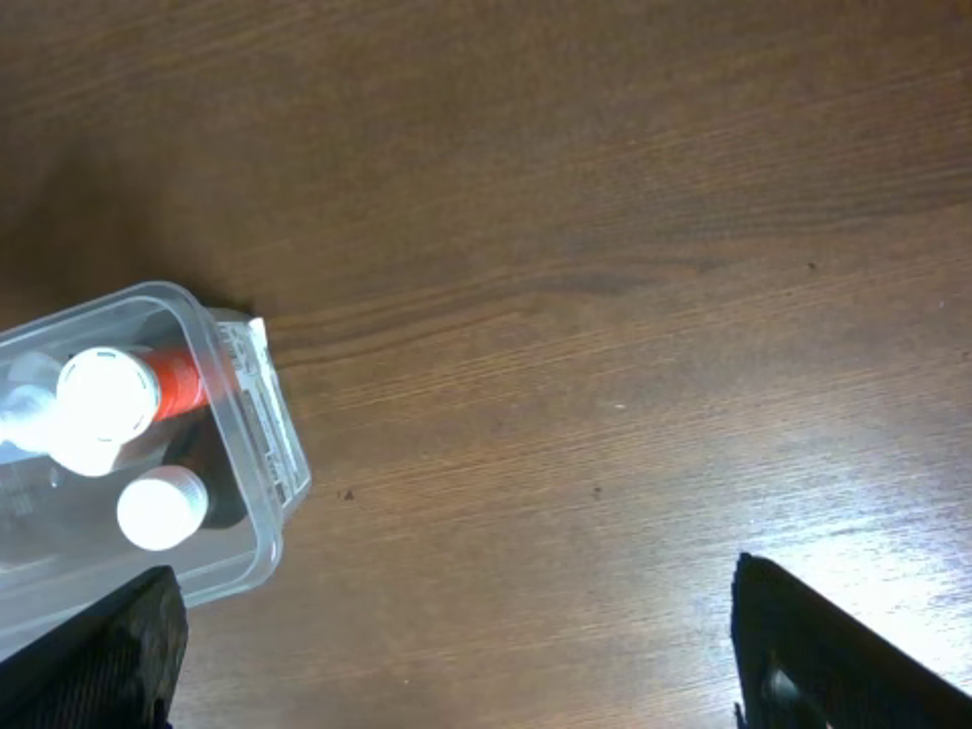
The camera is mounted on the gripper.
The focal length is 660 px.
(1) Compute the depth of the white cap @ (x=165, y=497) in camera coordinates. Use a full sentence.
Solution: The depth of the white cap @ (x=165, y=497) is 255 mm.
(2) Quick one: is the white cap @ (x=165, y=497) under 55 mm wide?
Solution: Yes.
